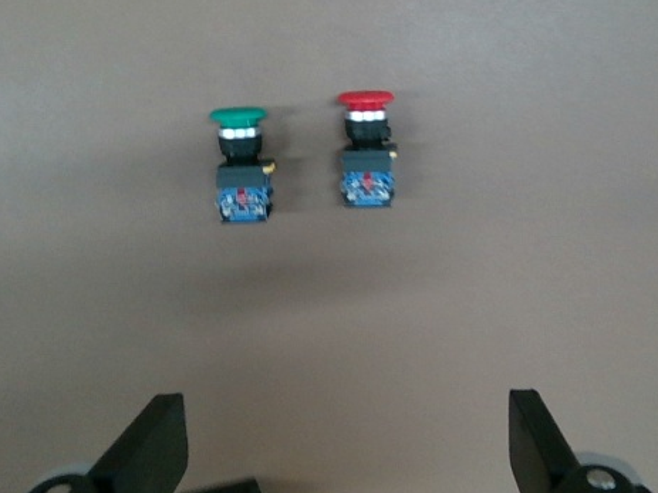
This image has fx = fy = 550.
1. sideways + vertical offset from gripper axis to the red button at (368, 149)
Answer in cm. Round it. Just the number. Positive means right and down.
+0, -7
